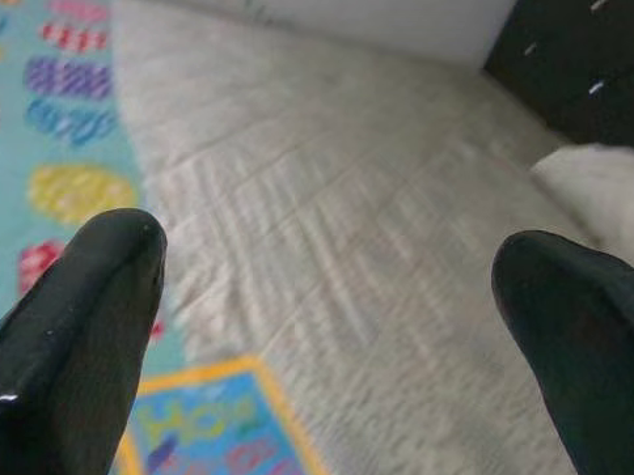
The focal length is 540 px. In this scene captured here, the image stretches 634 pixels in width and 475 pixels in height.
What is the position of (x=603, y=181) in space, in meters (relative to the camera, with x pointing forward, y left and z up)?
(1.057, -0.560, 0.110)

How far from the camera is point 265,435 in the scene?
0.49m

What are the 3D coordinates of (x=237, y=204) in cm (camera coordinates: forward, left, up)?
(74.6, 11.0, 4.5)

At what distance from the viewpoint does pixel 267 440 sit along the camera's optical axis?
48.3 cm

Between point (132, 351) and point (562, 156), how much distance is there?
124.0cm

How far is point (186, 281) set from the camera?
0.60 metres

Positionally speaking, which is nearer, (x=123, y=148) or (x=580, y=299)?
(x=580, y=299)

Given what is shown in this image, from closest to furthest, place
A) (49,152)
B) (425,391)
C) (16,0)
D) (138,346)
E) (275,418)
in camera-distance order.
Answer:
(138,346), (275,418), (425,391), (49,152), (16,0)

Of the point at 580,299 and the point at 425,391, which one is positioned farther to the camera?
the point at 425,391

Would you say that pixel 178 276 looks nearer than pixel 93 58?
Yes

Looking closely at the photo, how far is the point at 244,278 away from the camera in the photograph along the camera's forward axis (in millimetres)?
638

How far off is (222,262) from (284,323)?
0.11 m

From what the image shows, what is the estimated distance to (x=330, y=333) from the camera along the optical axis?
61.5cm

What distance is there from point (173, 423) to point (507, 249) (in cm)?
42.1

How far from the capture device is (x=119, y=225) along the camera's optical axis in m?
0.09

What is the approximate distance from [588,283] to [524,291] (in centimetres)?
1.6

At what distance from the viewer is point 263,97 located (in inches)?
41.88

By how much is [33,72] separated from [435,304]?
2.331 feet

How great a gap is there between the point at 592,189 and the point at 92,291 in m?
1.16

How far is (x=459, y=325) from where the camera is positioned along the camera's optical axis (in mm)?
703

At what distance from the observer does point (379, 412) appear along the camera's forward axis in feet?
1.81

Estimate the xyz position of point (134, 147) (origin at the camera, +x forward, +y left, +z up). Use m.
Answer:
(0.770, 0.266, 0.132)

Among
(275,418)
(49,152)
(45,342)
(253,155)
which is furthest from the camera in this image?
(253,155)
